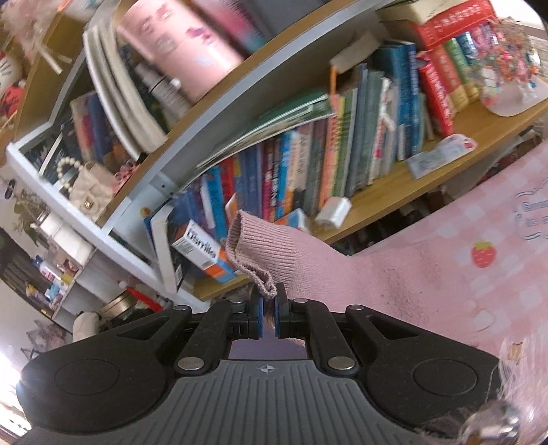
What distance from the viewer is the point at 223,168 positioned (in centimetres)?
42.8

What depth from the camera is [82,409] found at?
0.107 ft

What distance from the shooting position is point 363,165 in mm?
397

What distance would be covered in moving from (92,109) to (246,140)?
29.3 centimetres

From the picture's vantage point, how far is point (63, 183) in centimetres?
39.4

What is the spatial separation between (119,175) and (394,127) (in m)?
0.465

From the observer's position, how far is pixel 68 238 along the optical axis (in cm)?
45.6

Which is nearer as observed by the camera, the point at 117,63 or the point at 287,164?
the point at 117,63

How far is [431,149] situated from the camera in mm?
355

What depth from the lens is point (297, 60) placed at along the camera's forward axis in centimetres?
43.0

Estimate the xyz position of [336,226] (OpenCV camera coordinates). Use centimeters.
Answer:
(11.2, -0.6, 40.6)

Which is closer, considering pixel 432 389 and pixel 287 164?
pixel 432 389

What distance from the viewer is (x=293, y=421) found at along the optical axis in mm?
39

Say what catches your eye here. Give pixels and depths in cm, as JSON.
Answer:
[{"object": "bookshelf", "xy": [393, 191], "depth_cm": 37.5}]

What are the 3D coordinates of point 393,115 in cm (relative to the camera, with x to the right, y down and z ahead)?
(19.7, -17.9, 33.9)

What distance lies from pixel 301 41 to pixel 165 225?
1.266 feet

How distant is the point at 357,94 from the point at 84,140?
474 mm

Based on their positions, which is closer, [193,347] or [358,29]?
[193,347]
